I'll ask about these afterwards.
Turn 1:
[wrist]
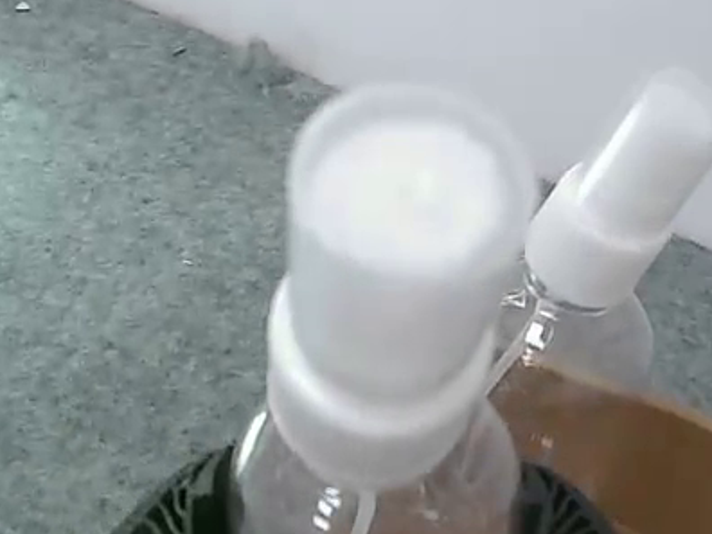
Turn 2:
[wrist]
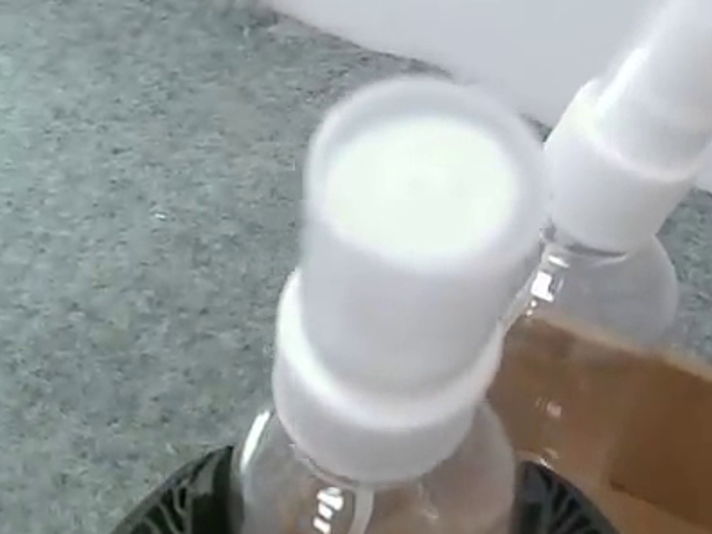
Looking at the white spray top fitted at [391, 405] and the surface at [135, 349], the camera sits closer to the white spray top fitted at [391, 405].
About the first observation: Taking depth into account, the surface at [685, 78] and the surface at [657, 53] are 1.7 cm apart.
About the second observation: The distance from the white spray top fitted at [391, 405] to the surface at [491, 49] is 34.7 cm.
